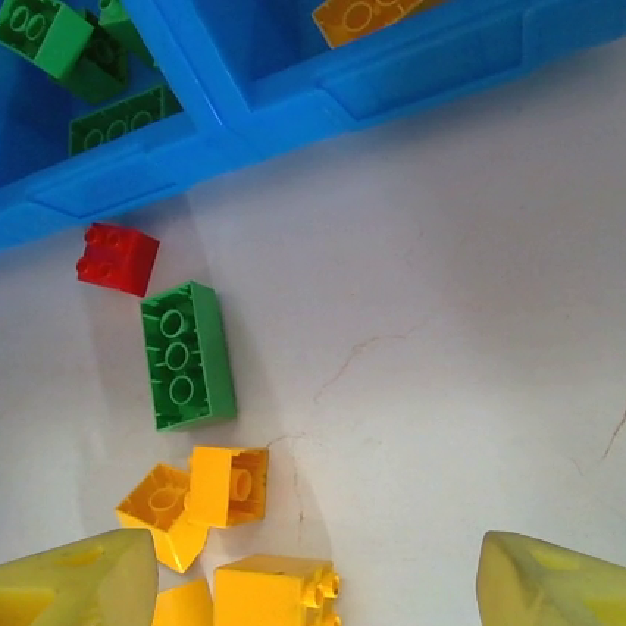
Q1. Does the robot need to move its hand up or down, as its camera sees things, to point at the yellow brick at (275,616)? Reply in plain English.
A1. Per the wrist feed, pointing the jaws at the yellow brick at (275,616) needs a move down.

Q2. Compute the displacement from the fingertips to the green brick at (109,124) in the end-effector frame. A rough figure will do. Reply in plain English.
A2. Seen from the gripper's frame, the fingertips reach the green brick at (109,124) by moving 0.11 m to the left, 0.04 m up and 0.26 m forward.

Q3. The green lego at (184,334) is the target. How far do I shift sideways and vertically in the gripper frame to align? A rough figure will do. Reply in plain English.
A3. The in-plane displacement from the gripper axis to the green lego at (184,334) amounts to 0.06 m to the left and 0.04 m down.

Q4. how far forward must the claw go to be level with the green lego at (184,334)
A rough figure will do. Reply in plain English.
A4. The forward distance from the fingertips along the tool axis to the green lego at (184,334) is 0.17 m.

